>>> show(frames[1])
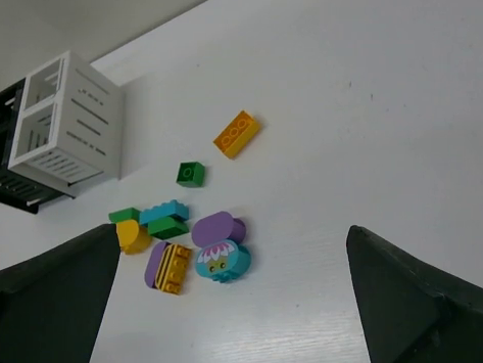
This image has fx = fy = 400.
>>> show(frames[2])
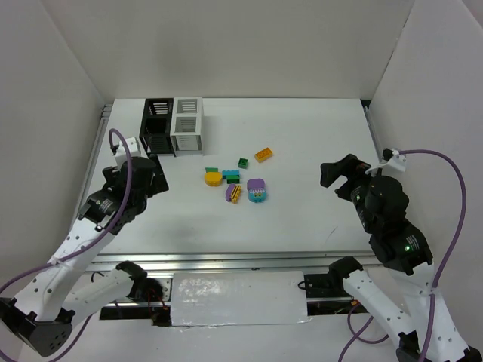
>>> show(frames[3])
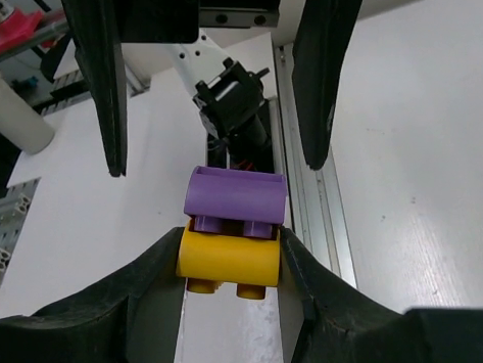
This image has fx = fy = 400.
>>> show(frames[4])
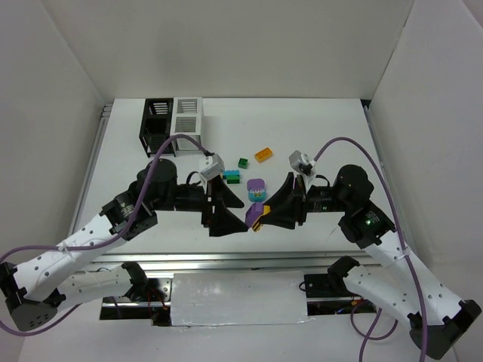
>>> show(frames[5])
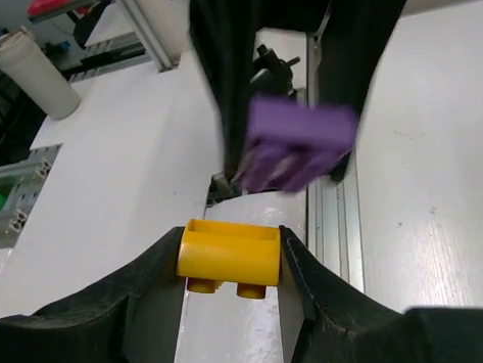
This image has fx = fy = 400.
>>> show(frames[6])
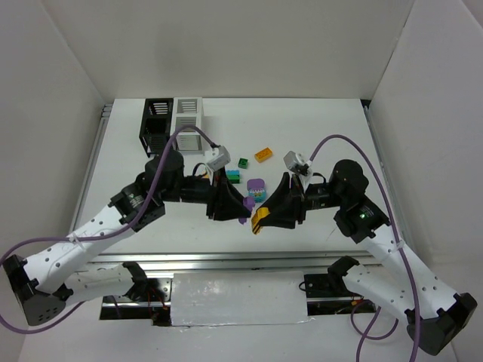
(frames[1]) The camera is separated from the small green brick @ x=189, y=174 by 577 mm.
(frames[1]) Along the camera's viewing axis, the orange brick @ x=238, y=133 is 554 mm out.
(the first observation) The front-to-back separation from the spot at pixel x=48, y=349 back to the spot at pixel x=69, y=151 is 497 mm.
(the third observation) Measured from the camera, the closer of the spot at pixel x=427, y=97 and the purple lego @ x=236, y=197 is the purple lego @ x=236, y=197.
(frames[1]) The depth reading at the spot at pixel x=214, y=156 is 588 mm.
